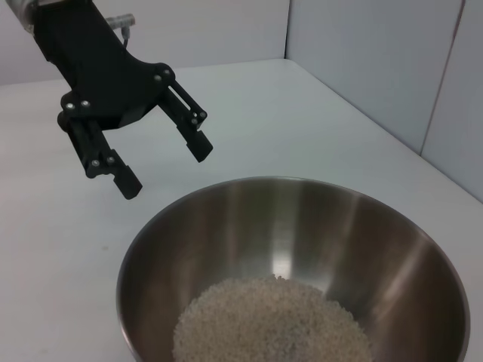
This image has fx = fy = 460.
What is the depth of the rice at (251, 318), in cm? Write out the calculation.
True size: about 13.6 cm
Edges: (179, 318), (353, 318)
Size in pixels = 353 - 179 = 174 px
Depth = focal length * true size / size in pixels = 460 * 13.6 / 174 = 36.0 cm
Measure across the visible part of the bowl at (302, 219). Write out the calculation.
True size: about 22.1 cm
Edges: (120, 269), (455, 269)
Size in pixels = 455 - 120 = 335 px
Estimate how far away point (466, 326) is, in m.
0.27
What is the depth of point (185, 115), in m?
0.39
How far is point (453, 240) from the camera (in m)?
0.46
